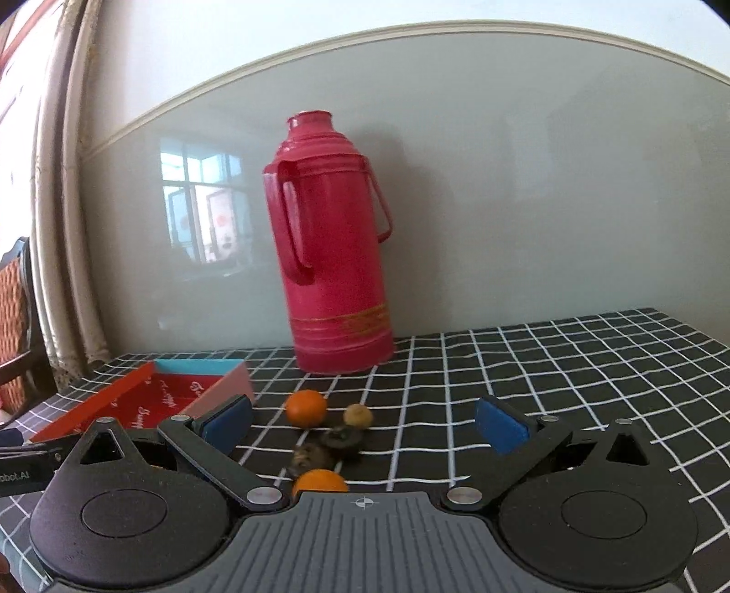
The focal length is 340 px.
How far is the yellowish fruit located at <357, 415> from where the picture was taken? Use mm. Return JSON.
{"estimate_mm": 311}

What's the depth of the point at <96, 142> in this frame? Use mm. Return JSON.
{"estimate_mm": 626}

Does this frame include the box? Return JSON.
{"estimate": true}

Which is at a greater distance from the camera, the point at <153, 279> or the point at <313, 119>? Return JSON.
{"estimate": "point at <153, 279>"}

